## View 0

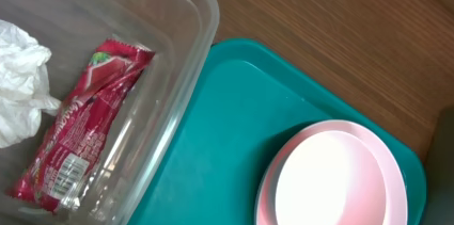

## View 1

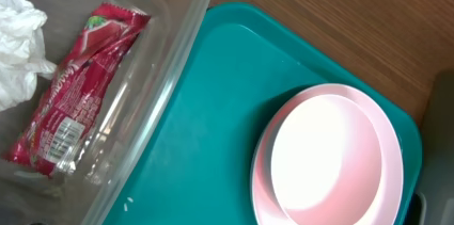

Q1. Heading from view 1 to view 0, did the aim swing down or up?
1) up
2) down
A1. 1) up

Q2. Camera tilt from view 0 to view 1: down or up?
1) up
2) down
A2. 2) down

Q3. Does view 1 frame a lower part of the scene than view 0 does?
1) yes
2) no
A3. 1) yes

